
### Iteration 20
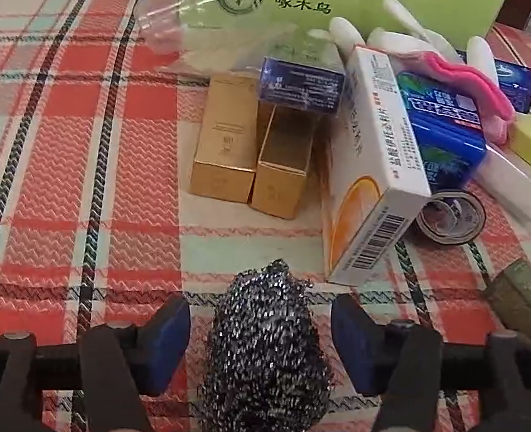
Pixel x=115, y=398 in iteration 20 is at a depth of 7.2 cm.
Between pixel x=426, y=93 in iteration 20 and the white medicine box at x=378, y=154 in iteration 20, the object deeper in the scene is pixel x=426, y=93 in iteration 20.

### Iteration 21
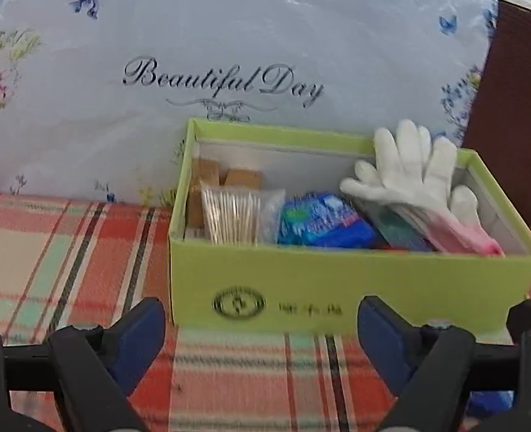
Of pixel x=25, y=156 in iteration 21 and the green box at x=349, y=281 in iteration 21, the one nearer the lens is the green box at x=349, y=281 in iteration 21.
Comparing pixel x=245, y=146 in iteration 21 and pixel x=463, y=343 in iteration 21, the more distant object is pixel x=245, y=146 in iteration 21.
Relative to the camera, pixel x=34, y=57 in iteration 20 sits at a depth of 28.6 cm.
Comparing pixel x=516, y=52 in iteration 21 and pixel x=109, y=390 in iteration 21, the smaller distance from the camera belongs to pixel x=109, y=390 in iteration 21.
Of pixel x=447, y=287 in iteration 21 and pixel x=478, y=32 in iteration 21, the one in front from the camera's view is pixel x=447, y=287 in iteration 21.
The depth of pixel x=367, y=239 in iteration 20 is 19.1 cm.
